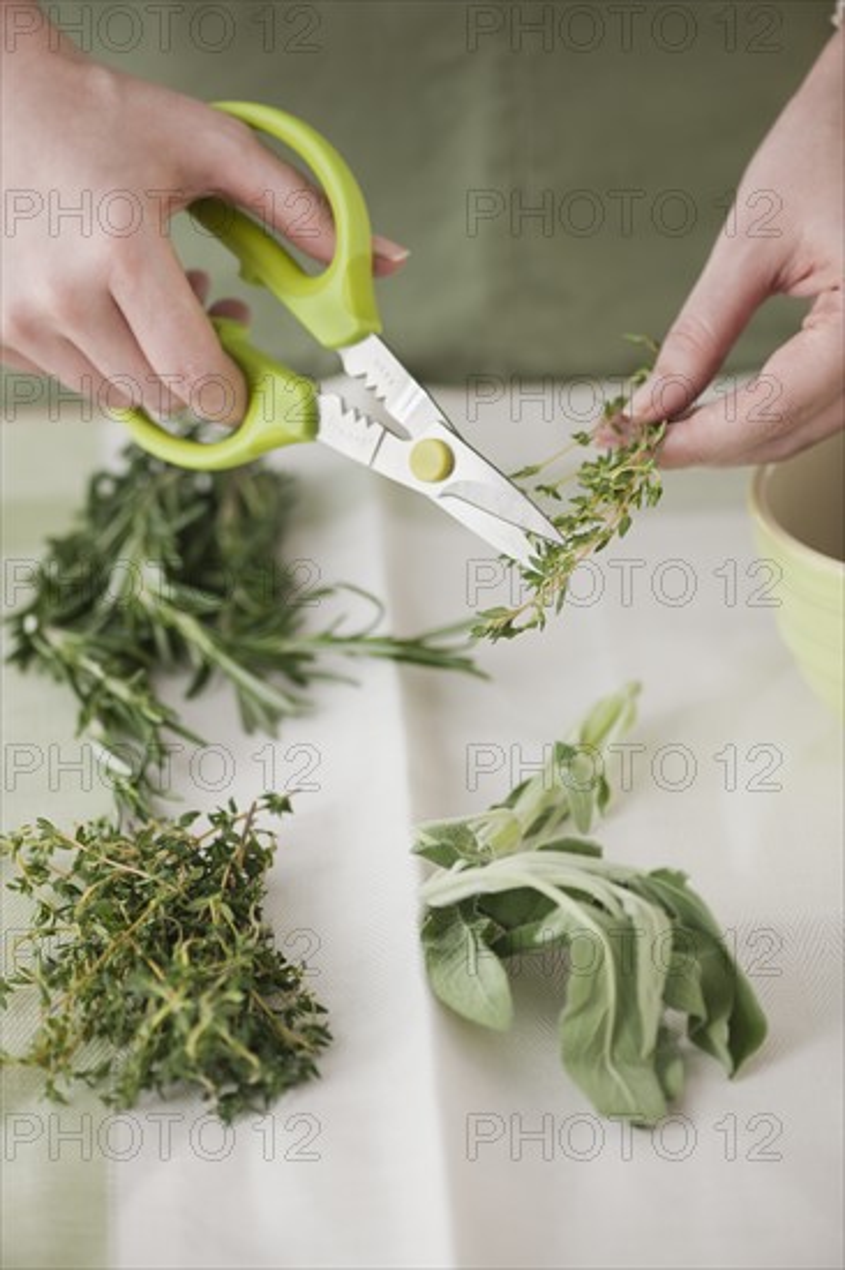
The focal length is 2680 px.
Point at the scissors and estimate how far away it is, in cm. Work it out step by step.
Position in the image: (361, 356)
Endpoints: (218, 102), (518, 559)
Span in pixels = sqrt((518 - 218)^2 + (559 - 102)^2) = 547 px
Physical span: about 16.6 cm
Depth = focal length * physical span / span in pixels = 2680 * 16.6 / 547 = 81.3 cm
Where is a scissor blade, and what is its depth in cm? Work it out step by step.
Position in the image: (451, 492)
Endpoints: (319, 407), (557, 541)
Span in pixels = sqrt((557 - 319)^2 + (541 - 407)^2) = 273 px
Physical span: about 8.1 cm
Depth = focal length * physical span / span in pixels = 2680 * 8.1 / 273 = 79.5 cm
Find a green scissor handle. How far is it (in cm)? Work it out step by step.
Position in the image: (296, 287)
Endpoints: (227, 467), (324, 139)
Span in pixels = sqrt((324 - 227)^2 + (467 - 139)^2) = 342 px
Physical span: about 10.5 cm
Depth = focal length * physical span / span in pixels = 2680 * 10.5 / 342 = 82.3 cm
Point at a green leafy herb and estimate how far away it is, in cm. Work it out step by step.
Position in the image: (185, 610)
Endpoints: (15, 615), (462, 629)
Span in pixels = sqrt((462 - 15)^2 + (629 - 615)^2) = 447 px
Physical span: about 15.5 cm
Depth = focal length * physical span / span in pixels = 2680 * 15.5 / 447 = 92.9 cm
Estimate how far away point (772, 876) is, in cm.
82.3
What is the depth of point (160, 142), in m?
0.807
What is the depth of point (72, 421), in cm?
107.3
